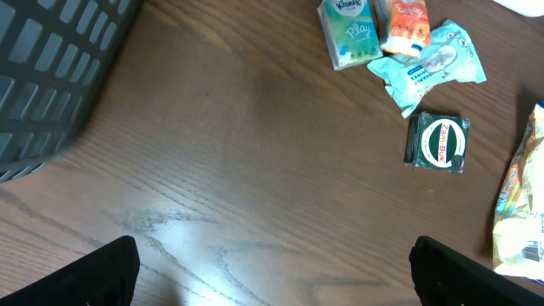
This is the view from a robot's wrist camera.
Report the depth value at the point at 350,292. 0.339 metres
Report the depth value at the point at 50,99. 0.208 metres
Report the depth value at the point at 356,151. 0.335 metres
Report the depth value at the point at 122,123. 0.303 metres
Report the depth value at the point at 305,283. 0.332 metres
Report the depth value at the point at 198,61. 0.310 metres
